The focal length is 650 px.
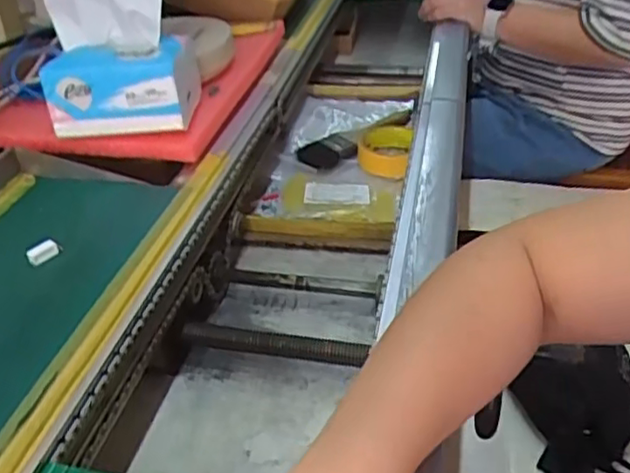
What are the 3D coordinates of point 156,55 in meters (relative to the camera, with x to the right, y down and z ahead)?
(-0.145, -0.166, 0.588)

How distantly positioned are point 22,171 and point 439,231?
1.312 feet

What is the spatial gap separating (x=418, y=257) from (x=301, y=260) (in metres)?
0.208

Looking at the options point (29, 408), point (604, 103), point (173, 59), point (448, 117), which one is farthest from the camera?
point (604, 103)

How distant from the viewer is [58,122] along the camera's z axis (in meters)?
0.615

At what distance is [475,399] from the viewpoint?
33.3 centimetres

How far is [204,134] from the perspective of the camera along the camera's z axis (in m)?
0.644

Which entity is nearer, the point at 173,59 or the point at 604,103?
the point at 173,59

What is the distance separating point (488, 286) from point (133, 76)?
398 mm

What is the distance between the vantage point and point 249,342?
544mm

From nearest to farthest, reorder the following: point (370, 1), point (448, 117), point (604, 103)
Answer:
point (448, 117)
point (604, 103)
point (370, 1)

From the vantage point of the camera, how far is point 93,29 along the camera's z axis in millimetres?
619

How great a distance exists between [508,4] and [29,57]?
1.912 ft

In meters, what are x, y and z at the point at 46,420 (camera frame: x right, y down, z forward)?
(-0.164, 0.112, 0.390)

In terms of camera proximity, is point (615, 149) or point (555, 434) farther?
point (615, 149)

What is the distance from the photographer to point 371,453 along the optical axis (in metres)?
0.282

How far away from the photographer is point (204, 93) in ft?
2.197

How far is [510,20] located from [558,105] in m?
0.166

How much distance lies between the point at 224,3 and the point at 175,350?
1.857ft

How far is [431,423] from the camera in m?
0.306

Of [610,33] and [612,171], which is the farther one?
[612,171]

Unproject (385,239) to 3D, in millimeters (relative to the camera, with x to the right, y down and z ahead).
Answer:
(73, 3, 672)

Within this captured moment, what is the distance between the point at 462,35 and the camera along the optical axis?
0.861 metres
